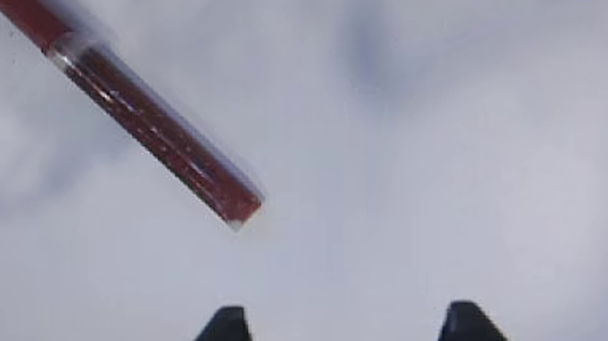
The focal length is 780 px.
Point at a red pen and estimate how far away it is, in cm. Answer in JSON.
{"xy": [83, 61], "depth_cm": 29.4}
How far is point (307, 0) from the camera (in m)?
0.270
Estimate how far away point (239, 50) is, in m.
0.283
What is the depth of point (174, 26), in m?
0.289
